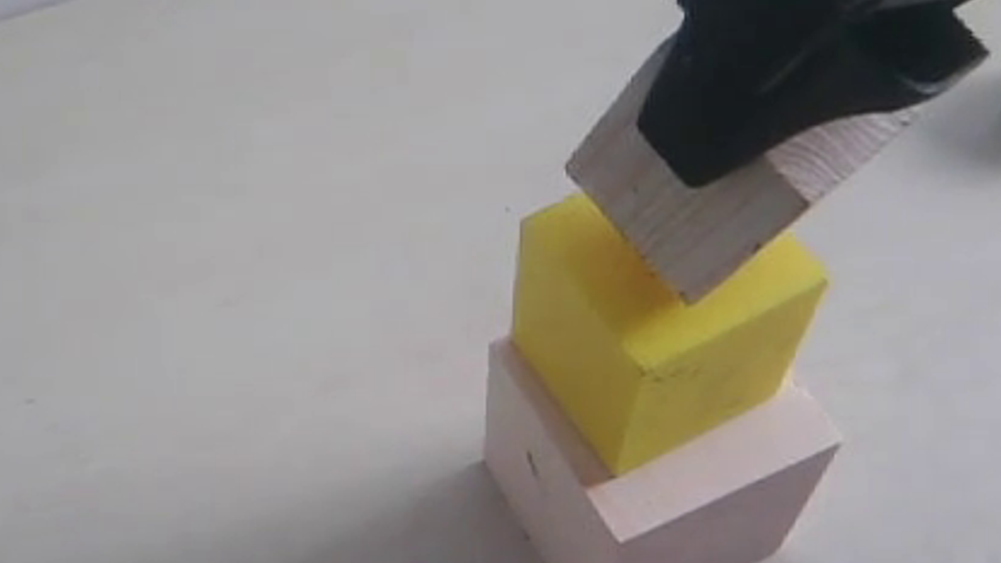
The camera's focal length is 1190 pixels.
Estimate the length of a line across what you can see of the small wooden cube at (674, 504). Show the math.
Actual span ≈ 10.2 cm
Edge pixels: (497, 479), (794, 522)
Span in the image = sqrt((794 - 497)^2 + (522 - 479)^2) = 300 px
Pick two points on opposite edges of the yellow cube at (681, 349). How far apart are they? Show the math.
Actual span ≈ 8.1 cm
Edge pixels: (513, 316), (786, 370)
Span in the image = sqrt((786 - 513)^2 + (370 - 316)^2) = 278 px
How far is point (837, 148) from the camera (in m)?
0.279
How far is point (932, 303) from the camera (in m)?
0.483
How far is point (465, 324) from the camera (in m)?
0.490
